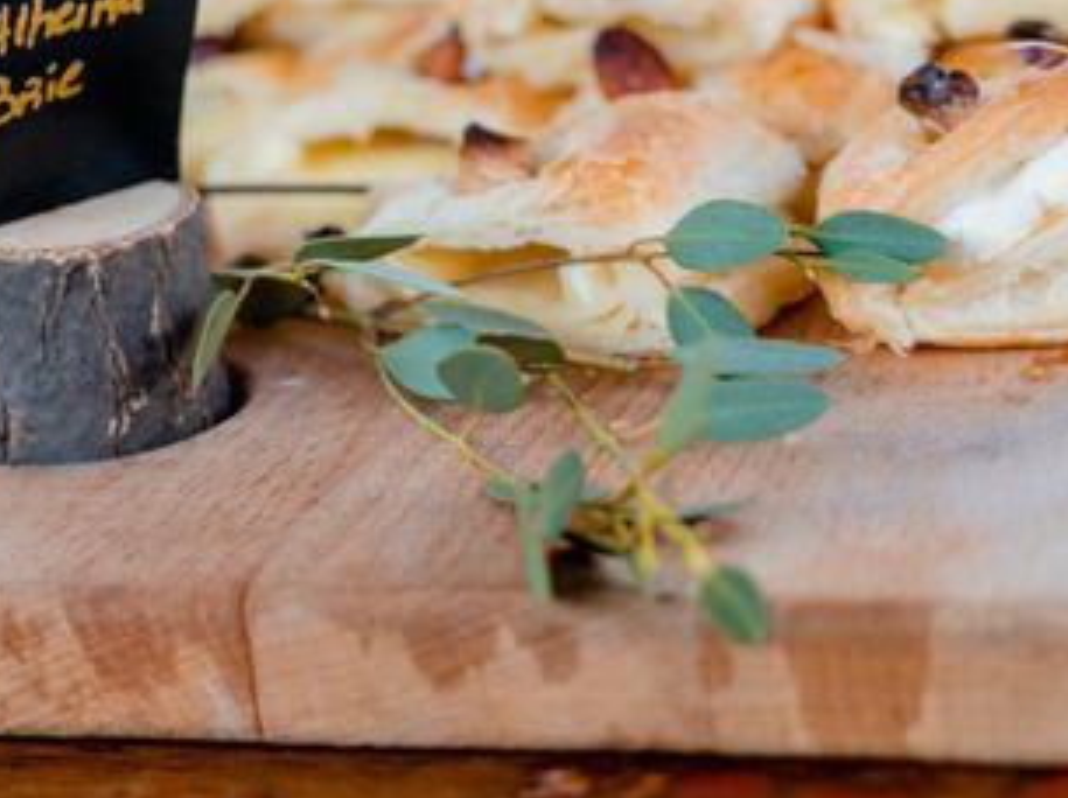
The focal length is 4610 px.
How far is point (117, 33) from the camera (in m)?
0.81
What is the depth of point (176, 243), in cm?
78.6
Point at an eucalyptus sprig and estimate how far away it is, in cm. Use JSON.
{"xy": [530, 362], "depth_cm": 77.9}
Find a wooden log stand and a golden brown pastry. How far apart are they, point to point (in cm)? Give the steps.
Wooden log stand: at (85, 330), depth ≈ 77.6 cm
Golden brown pastry: at (593, 218), depth ≈ 78.8 cm
Gap across the image ≈ 8.8 cm
Depth gap = 78.8 - 77.6 = 1.2 cm
Total distance = √(gap across the image² + depth gap²) = √(8.8² + 1.2²) = 8.9 cm
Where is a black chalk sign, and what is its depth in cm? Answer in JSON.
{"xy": [54, 57], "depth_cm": 79.3}
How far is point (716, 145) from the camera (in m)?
0.80
